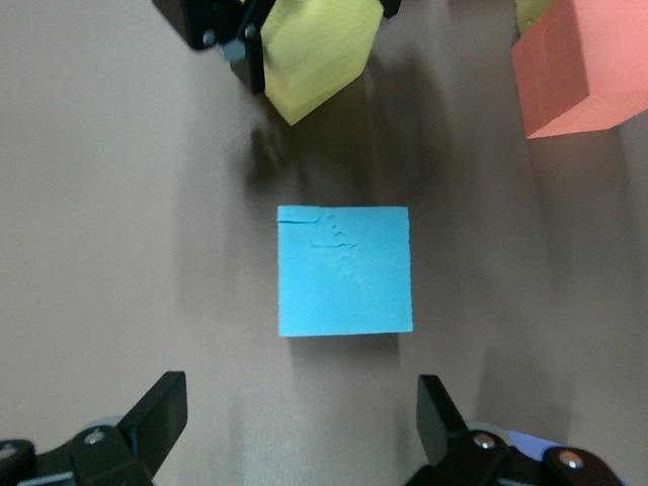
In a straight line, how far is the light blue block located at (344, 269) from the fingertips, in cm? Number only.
5.8

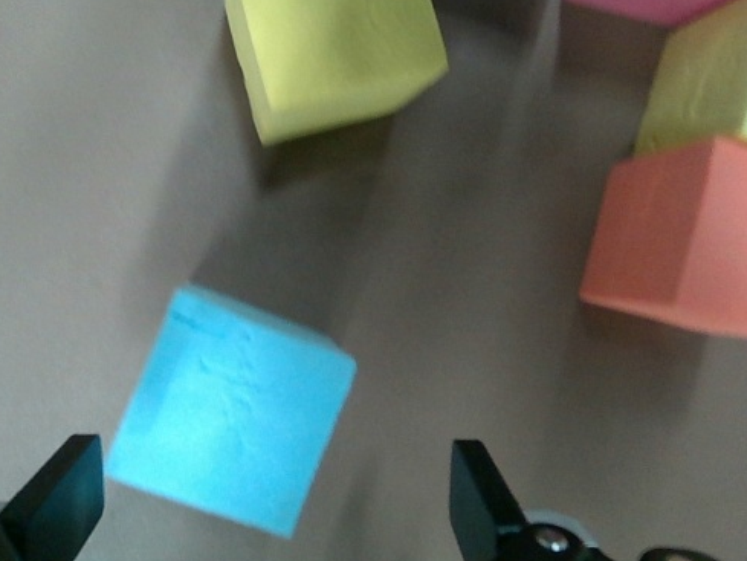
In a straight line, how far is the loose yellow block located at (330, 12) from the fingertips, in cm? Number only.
13.7

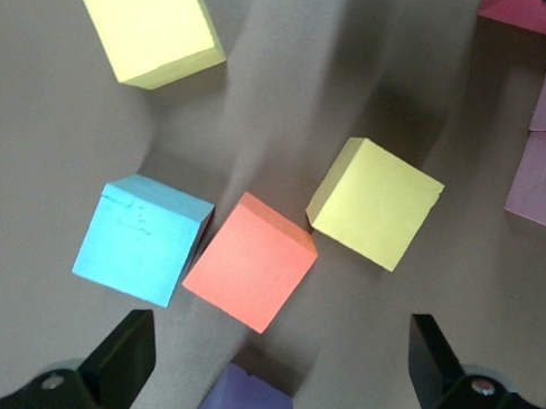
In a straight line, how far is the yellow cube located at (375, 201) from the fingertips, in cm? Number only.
12.4

